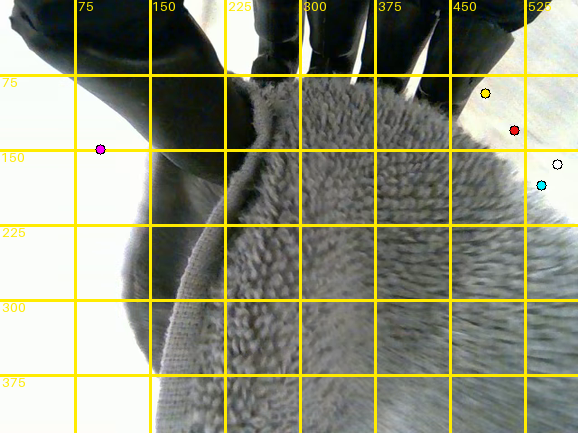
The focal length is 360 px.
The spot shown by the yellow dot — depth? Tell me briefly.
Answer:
It's 51.2 centimeters away.
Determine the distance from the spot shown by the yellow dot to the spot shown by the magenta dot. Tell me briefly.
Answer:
The distance is about 54.2 centimeters.
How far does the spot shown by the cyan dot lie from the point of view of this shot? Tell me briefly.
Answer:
Somewhere near 49.2 centimeters.
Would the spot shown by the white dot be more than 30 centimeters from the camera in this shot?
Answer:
Yes
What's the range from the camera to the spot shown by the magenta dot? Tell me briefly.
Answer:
46.4 centimeters.
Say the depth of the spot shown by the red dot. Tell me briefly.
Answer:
The depth is 49.9 centimeters.
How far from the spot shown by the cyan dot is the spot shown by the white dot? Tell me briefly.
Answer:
I get 3.4 centimeters.
